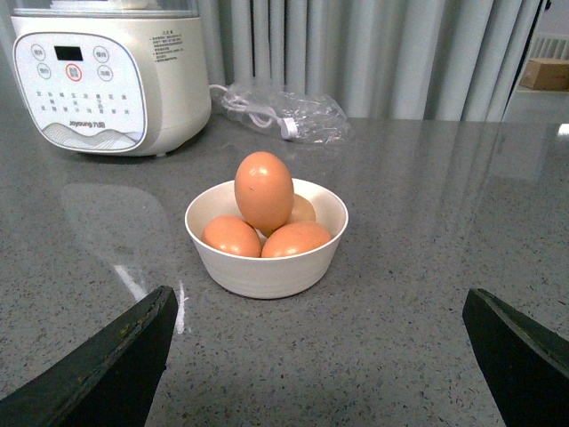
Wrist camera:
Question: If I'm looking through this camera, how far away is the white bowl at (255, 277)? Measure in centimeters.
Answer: 22.7cm.

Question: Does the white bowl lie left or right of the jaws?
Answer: Left.

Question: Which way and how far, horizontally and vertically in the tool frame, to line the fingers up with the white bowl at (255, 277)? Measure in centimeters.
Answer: Left 2.7cm and down 7.7cm.

